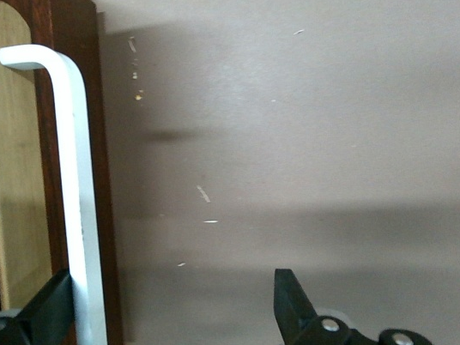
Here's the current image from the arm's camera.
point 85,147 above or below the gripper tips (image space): Above.
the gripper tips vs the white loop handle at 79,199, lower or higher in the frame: Lower.
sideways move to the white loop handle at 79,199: 3.8 cm left.
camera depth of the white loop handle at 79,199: 13.6 cm.
